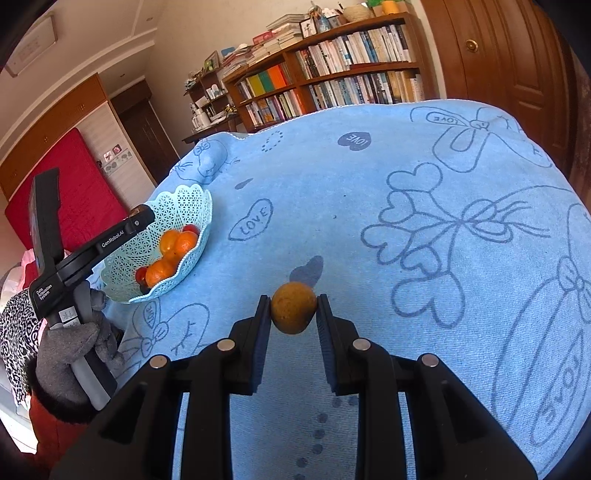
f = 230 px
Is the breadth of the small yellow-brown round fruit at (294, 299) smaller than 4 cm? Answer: yes
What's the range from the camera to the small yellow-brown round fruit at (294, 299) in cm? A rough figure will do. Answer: 11
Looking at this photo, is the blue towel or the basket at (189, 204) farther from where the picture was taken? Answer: basket
